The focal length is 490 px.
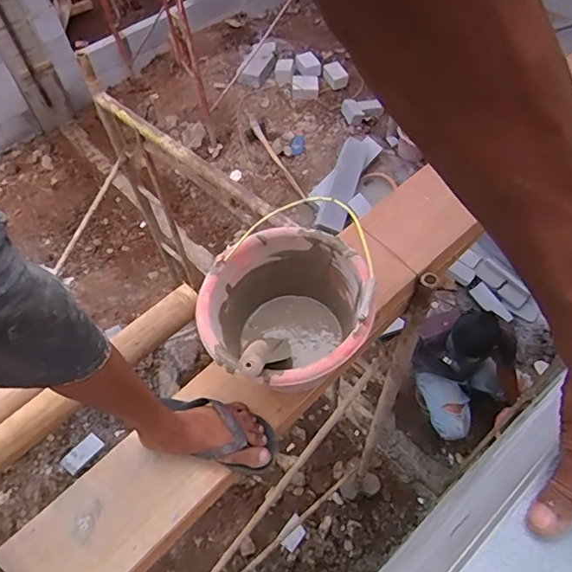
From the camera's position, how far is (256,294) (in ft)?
3.04

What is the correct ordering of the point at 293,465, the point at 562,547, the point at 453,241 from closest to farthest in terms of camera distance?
the point at 562,547 → the point at 453,241 → the point at 293,465

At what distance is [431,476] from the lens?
2200 millimetres

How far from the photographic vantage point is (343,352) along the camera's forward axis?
0.72m

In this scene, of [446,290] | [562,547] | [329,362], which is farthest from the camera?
[446,290]

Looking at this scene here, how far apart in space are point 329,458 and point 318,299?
1.57 metres

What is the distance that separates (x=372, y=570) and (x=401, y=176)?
197.9 cm

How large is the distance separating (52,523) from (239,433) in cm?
32.9

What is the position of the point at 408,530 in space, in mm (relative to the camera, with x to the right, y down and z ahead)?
(529, 1058, 2110)

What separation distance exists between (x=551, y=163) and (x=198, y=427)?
710 mm

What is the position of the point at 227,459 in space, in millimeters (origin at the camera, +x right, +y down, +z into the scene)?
(-94, 278, 787)

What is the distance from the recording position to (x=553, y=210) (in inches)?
8.36

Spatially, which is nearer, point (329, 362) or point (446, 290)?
point (329, 362)

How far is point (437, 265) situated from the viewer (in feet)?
3.04

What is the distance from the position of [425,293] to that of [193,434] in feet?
1.64

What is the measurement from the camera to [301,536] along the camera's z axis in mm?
2057

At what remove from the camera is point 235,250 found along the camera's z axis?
32.76 inches

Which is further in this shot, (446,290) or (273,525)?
(446,290)

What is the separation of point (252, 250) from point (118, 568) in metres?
0.54

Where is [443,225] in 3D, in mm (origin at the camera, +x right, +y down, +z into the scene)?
(293, -113, 915)

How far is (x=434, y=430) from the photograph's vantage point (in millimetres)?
2221

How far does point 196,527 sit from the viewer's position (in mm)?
2174

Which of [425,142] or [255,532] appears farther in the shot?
[255,532]
